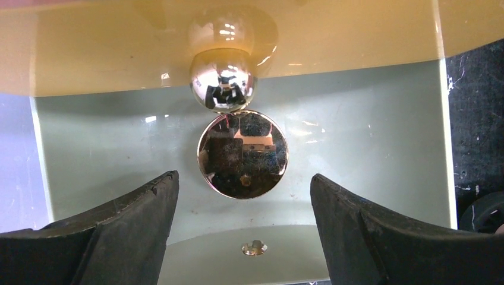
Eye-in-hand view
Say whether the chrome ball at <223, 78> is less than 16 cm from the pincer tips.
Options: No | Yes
Yes
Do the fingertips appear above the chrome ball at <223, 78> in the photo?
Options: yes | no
no
